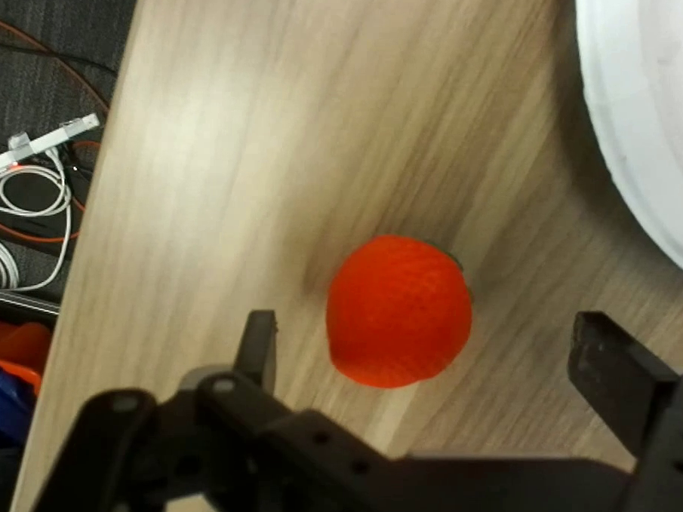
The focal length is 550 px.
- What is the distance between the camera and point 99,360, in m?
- approximately 0.20 metres
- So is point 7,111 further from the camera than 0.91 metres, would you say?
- yes
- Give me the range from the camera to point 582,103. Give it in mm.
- approximately 170 millimetres
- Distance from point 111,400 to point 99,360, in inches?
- approximately 4 inches
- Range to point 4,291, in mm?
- approximately 1318 millimetres
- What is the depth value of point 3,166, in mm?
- approximately 1235 millimetres
